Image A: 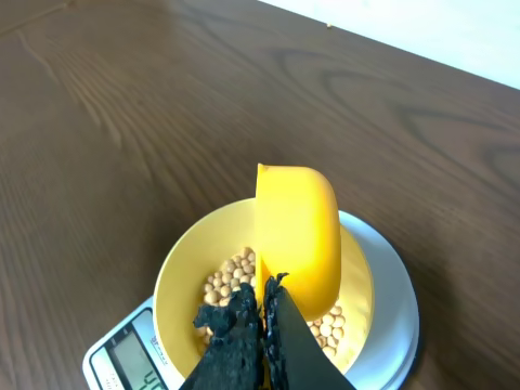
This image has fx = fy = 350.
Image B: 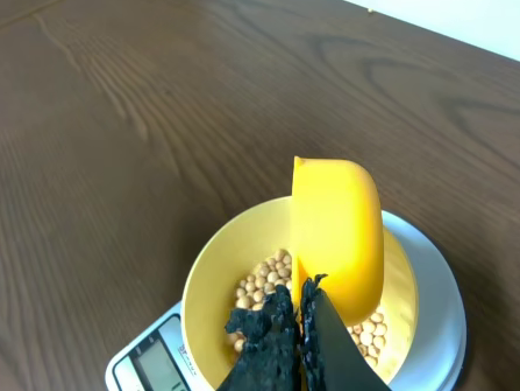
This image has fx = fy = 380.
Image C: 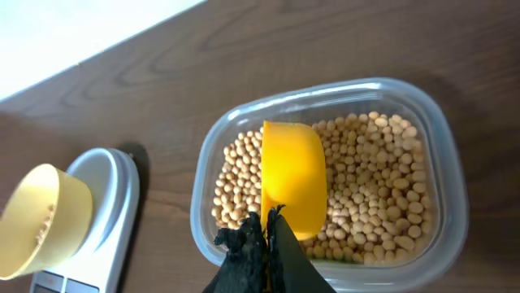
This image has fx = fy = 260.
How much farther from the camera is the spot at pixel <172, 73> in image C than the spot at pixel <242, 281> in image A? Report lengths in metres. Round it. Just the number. 0.17
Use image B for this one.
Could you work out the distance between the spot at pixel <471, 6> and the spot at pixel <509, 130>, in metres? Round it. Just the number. 0.16
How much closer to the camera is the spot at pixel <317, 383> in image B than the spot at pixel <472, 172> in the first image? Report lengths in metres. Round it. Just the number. 0.26
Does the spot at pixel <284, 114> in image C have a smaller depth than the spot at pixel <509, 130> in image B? yep
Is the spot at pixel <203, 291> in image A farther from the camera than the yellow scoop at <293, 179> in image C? yep
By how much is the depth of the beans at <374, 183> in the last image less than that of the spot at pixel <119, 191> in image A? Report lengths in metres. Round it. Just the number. 0.20
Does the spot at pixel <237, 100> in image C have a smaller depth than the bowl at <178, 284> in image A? nope
